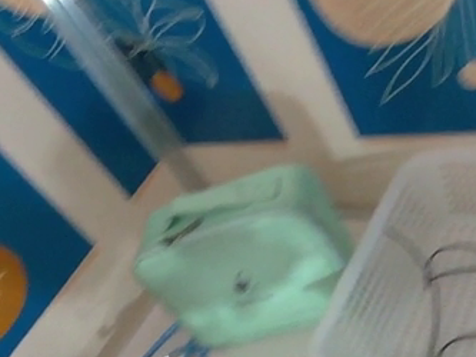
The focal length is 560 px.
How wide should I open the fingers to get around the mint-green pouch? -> about 266 mm
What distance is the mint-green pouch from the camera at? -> about 694 mm
